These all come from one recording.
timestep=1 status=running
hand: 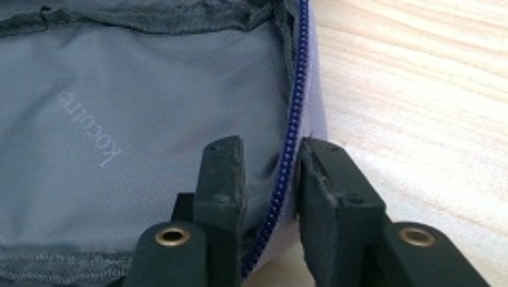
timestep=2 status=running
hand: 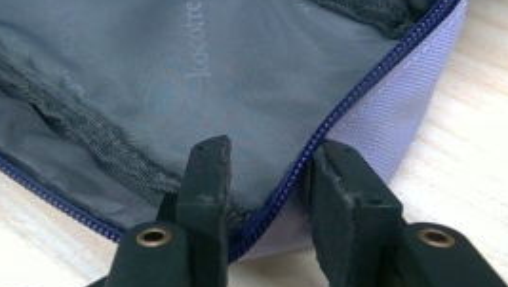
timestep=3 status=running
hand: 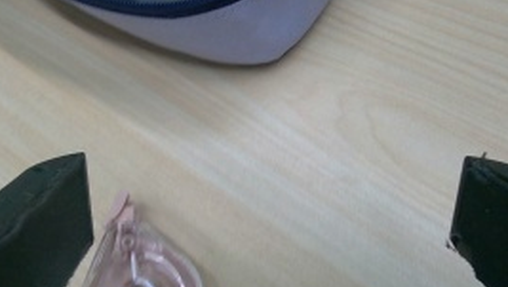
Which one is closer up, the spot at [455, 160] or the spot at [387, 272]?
The spot at [387, 272].
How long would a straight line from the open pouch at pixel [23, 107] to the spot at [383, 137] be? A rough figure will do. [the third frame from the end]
13 centimetres.
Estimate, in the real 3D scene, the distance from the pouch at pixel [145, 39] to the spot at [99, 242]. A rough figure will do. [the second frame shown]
8 centimetres.
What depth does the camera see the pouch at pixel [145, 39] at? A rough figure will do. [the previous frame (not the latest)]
16 centimetres.
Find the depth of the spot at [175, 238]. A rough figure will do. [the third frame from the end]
7 centimetres.
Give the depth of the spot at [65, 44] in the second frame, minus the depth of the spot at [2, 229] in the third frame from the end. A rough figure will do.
4 centimetres.
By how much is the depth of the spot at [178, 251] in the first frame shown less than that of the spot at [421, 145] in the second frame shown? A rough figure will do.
7 centimetres.
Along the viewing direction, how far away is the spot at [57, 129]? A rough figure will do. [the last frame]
18 centimetres.
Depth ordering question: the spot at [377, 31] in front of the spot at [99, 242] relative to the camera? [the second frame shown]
No.
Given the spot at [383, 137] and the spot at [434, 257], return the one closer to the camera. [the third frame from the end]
The spot at [434, 257].
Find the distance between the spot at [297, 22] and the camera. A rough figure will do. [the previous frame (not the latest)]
16 centimetres.
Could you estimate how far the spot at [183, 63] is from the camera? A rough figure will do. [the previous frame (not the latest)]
15 centimetres.
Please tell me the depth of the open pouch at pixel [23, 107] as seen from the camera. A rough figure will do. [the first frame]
14 centimetres.
